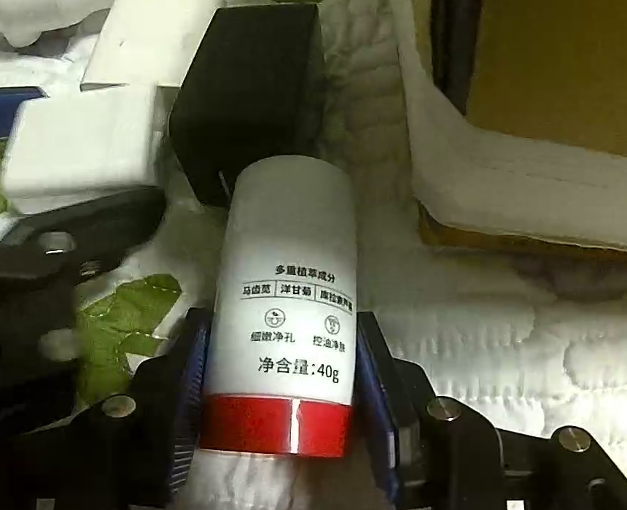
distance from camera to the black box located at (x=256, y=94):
11.6 centimetres
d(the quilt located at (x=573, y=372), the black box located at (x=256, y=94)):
11.3 centimetres
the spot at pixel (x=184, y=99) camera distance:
11.7 centimetres
